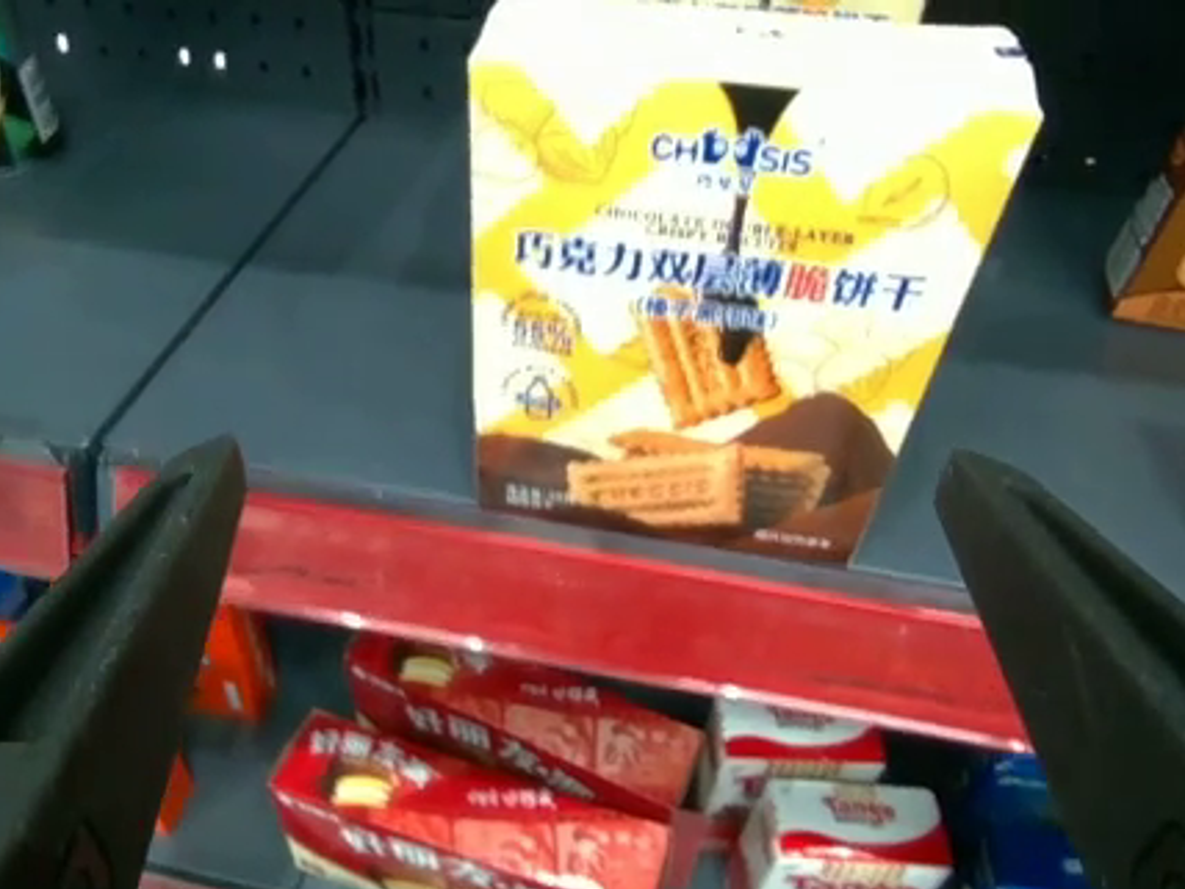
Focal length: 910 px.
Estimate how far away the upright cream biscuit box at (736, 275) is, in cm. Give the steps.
Real size ≈ 11.0 cm
Opposite edges: (471, 247), (964, 300)
Size in the image = √((964 - 471)² + (300 - 247)²) = 496 px
Depth = focal length · real size / size in the image = 910 · 11.0 / 496 = 20.2 cm
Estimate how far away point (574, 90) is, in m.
0.180
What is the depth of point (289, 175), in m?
0.432
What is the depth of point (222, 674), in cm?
64.0
